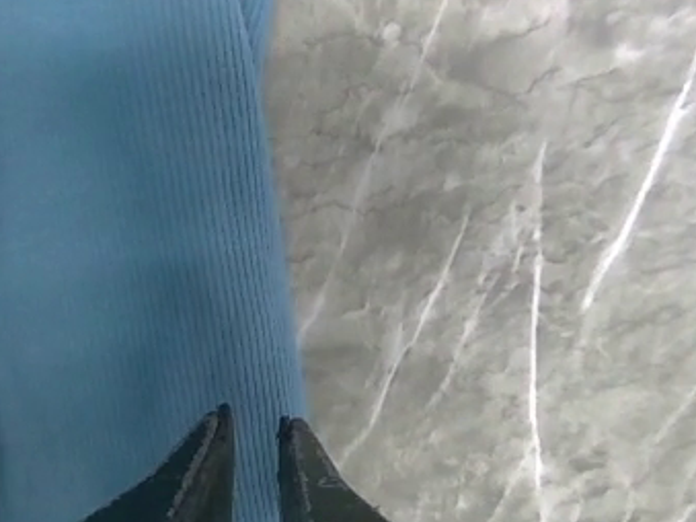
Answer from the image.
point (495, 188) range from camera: 0.198 m
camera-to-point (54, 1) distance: 0.134 m
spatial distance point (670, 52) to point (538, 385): 0.091 m
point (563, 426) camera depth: 0.231 m
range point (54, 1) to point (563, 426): 0.172 m
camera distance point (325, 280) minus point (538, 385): -0.040 m
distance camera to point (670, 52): 0.214 m
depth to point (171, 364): 0.152 m
